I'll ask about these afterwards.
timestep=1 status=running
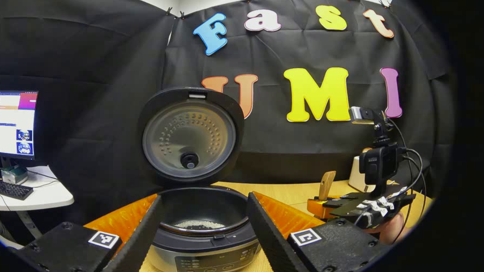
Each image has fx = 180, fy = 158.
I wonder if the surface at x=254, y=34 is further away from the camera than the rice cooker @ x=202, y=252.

yes

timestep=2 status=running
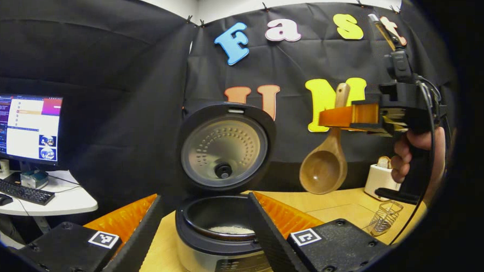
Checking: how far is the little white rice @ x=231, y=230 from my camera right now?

14.4 in

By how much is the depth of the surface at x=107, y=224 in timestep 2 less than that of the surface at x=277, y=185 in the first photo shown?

28.3 in

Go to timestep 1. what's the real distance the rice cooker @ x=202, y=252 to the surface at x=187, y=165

8.5 in

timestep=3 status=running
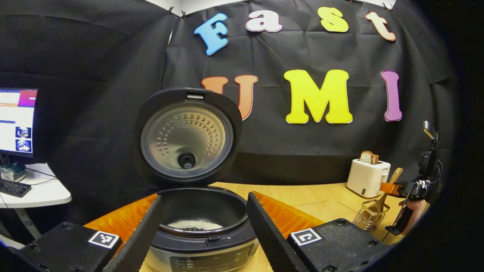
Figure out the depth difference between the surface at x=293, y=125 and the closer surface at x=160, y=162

17.3 in

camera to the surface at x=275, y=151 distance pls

30.9 in

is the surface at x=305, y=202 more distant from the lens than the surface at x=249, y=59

no

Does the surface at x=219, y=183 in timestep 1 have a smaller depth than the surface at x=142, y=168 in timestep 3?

no

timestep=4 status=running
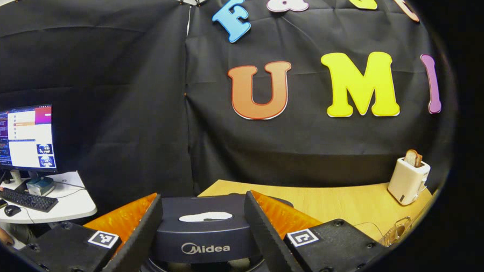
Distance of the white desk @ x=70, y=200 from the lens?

12.8 in

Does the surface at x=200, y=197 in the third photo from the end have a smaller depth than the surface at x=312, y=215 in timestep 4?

yes

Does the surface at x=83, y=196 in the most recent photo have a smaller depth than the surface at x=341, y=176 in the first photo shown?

yes

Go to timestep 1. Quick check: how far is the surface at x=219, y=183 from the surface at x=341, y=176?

24.6 in

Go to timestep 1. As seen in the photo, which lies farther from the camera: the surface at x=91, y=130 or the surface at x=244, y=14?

the surface at x=244, y=14

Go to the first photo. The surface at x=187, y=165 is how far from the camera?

13.3 in

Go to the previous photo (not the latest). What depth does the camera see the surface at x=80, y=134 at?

21.9 in

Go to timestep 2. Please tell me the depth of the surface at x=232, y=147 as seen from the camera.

14.2 in

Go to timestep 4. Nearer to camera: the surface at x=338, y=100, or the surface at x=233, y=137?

the surface at x=338, y=100

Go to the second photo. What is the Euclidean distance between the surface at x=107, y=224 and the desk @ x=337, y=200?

31.4 in

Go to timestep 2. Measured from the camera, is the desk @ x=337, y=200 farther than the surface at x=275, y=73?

no

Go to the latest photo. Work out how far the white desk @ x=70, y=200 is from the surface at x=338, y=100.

41.9 in

